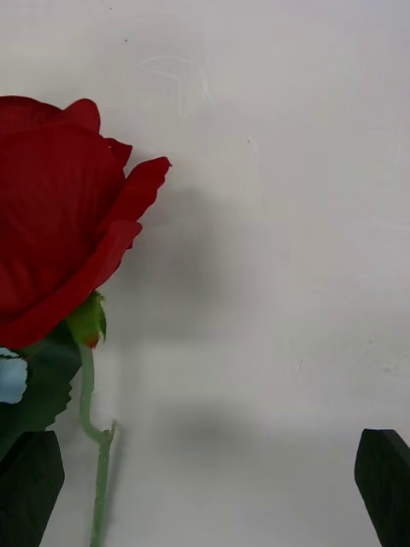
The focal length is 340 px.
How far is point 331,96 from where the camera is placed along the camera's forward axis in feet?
0.446

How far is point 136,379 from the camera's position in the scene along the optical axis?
0.551 feet

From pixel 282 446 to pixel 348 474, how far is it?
0.037 metres

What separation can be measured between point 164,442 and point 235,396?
46mm

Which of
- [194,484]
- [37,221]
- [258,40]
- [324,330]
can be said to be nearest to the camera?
[37,221]

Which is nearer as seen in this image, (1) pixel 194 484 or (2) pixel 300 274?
(2) pixel 300 274

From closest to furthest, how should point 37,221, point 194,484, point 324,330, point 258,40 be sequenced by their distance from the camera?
point 37,221 → point 258,40 → point 324,330 → point 194,484

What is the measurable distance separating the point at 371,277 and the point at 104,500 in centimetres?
18.1

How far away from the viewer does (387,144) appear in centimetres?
13.8

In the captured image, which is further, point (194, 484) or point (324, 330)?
point (194, 484)

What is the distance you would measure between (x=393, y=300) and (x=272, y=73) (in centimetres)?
11.1

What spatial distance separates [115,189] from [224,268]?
2.63 inches

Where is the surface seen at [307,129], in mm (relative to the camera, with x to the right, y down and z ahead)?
(44, -61, 139)

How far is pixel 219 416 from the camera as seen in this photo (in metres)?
0.168

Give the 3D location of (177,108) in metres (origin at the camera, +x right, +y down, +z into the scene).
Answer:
(-0.010, -0.071, 0.142)

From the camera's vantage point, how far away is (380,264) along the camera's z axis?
14.8 centimetres

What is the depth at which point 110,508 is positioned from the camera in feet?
0.607

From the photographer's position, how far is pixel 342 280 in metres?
0.150

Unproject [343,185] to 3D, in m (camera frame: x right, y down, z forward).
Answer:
(0.061, -0.038, 0.142)

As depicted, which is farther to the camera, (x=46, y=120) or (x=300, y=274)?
(x=300, y=274)

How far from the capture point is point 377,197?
14.2 centimetres

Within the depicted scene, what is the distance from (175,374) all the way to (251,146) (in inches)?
4.40

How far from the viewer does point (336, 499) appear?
0.173 m
